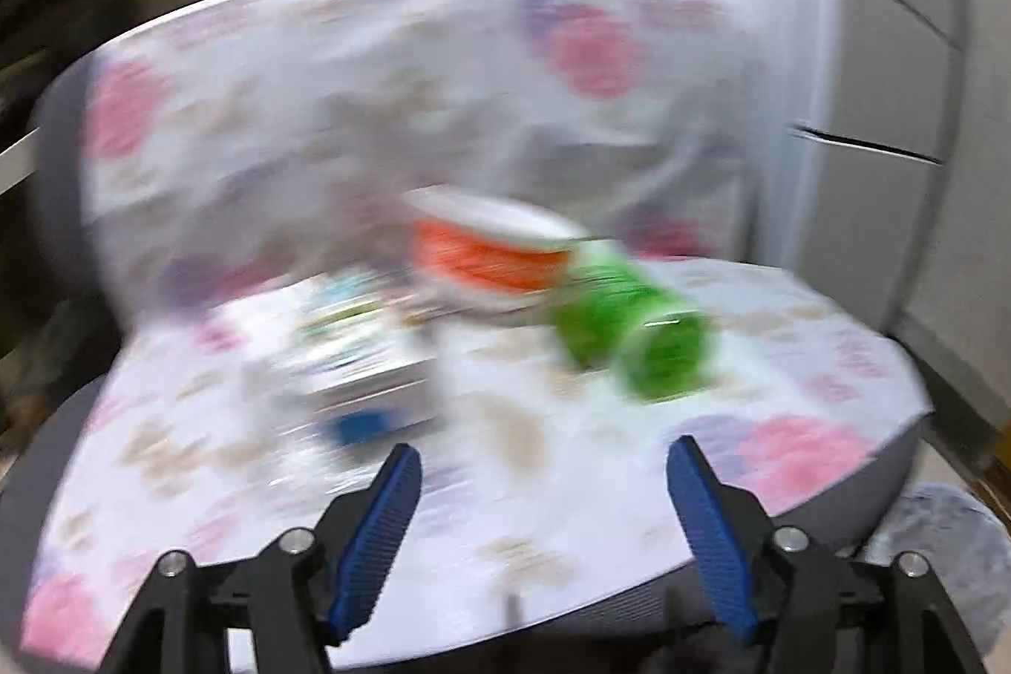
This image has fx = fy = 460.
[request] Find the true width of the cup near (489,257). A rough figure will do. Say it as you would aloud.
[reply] thirteen centimetres
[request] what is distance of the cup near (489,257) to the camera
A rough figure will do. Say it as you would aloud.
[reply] thirty-four centimetres
